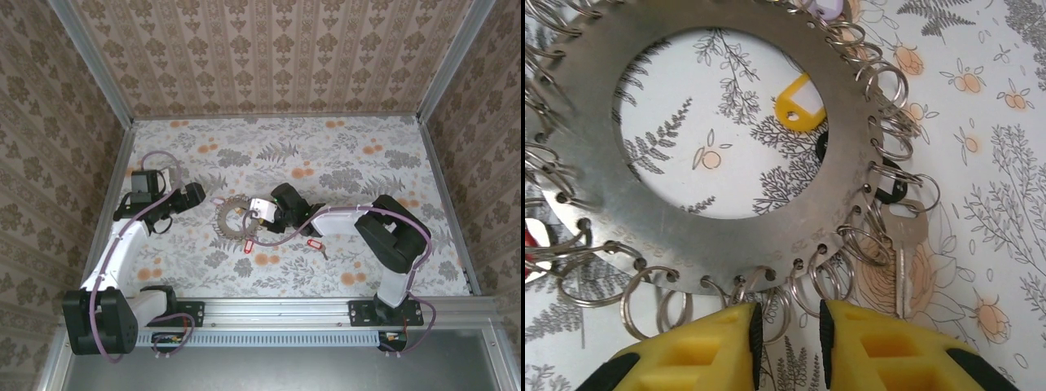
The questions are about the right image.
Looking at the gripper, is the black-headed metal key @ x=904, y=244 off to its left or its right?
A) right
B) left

A

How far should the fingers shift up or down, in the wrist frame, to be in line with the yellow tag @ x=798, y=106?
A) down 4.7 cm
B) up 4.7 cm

B

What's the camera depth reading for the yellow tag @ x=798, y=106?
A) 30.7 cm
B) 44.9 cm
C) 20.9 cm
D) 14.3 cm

D

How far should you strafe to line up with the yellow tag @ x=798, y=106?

right 0.4 cm

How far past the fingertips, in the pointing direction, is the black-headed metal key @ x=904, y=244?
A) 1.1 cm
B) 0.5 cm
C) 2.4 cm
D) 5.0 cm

D

